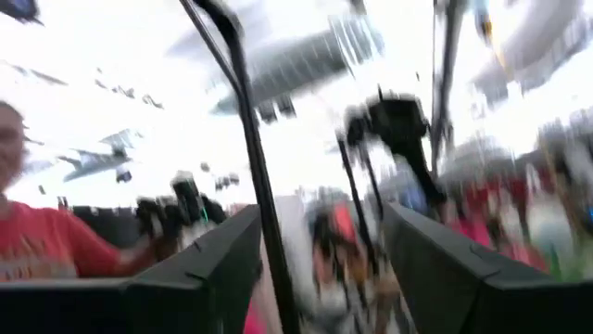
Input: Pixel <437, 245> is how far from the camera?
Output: about 0.074 meters
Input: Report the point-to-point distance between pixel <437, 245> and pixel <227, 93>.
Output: about 3.147 meters
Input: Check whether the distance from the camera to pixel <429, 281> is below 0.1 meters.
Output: yes
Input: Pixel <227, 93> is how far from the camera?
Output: about 3.043 meters
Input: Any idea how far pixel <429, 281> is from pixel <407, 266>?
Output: about 0.011 meters
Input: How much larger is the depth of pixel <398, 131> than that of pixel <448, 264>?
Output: about 0.477 meters
